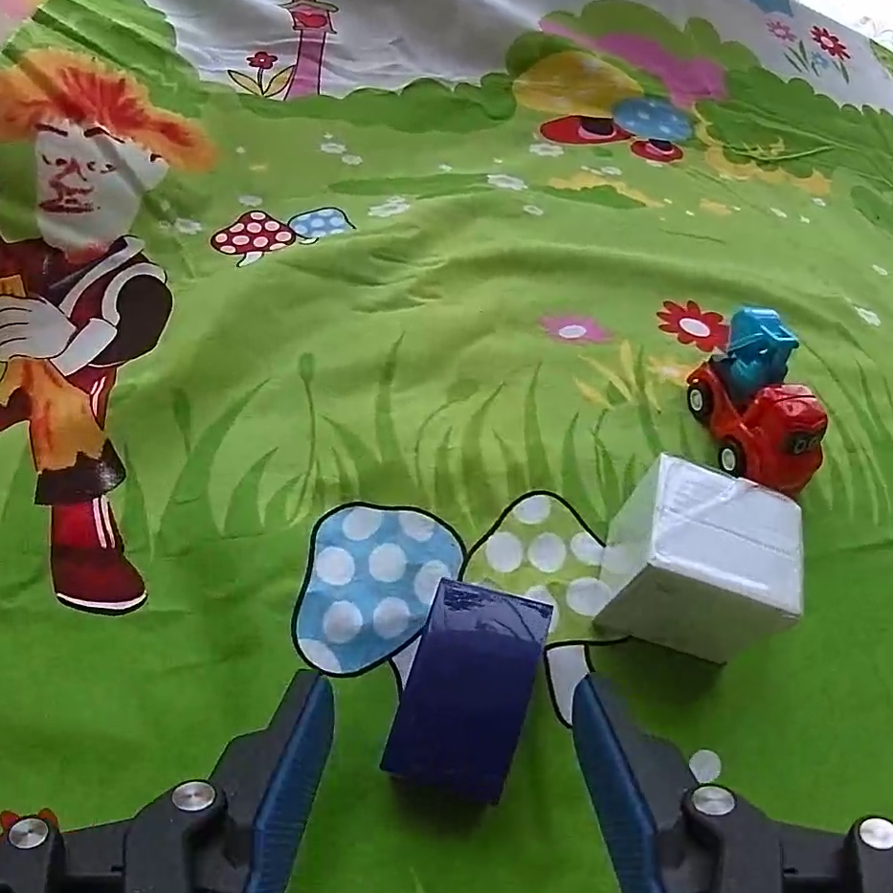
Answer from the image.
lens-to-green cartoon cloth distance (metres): 0.187
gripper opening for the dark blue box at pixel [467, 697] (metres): 0.028
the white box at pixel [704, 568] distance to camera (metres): 0.125
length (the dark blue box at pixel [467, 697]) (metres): 0.048
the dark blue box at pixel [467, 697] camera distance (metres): 0.126
